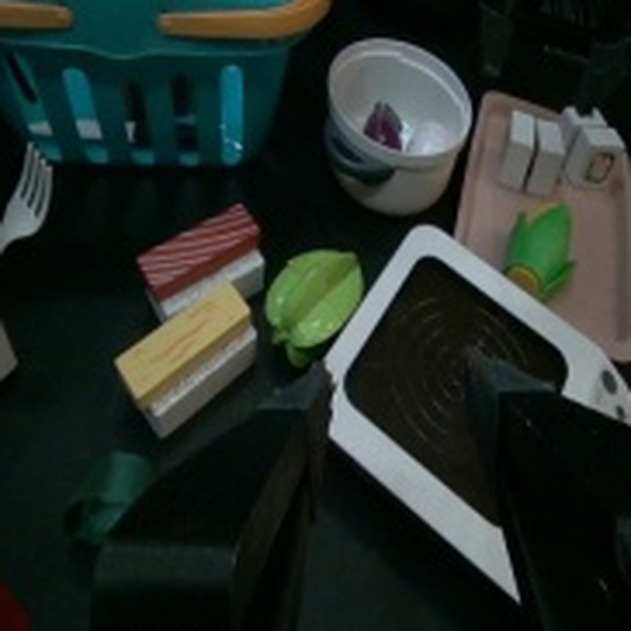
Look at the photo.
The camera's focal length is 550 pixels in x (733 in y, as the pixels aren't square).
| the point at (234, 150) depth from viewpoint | 0.428 m |
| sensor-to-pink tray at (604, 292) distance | 0.424 m |
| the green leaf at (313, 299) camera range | 0.342 m |
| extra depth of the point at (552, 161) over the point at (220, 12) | 0.119 m |
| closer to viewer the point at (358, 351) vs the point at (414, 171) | the point at (358, 351) |
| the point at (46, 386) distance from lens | 0.338 m |
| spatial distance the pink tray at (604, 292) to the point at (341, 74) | 0.254 m |
